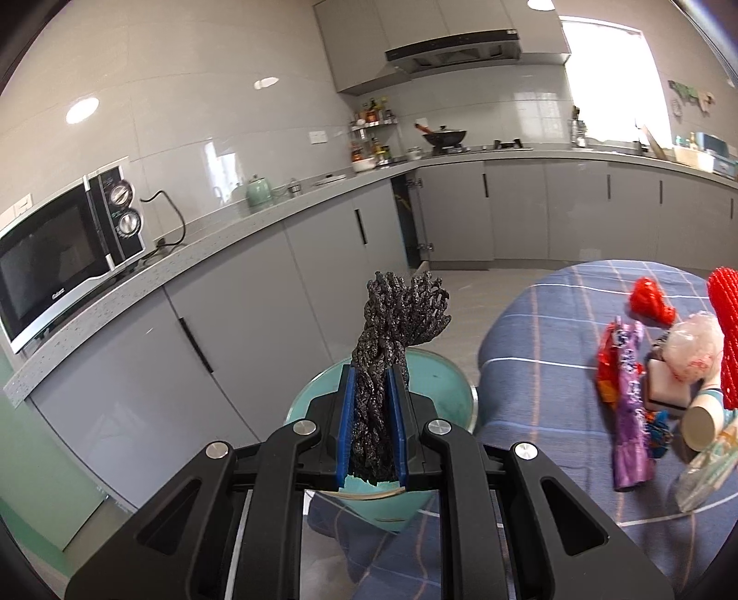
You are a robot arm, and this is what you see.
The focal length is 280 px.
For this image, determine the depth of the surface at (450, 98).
1.741 meters

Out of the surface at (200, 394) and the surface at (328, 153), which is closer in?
the surface at (200, 394)

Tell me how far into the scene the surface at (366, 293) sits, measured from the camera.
1.197 meters

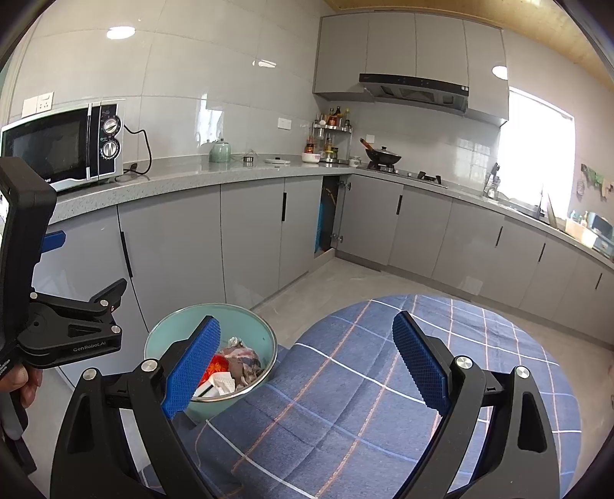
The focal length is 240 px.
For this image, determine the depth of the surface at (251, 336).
0.427 meters

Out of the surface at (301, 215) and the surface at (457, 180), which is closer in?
the surface at (301, 215)

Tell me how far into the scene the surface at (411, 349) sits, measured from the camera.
0.093 meters

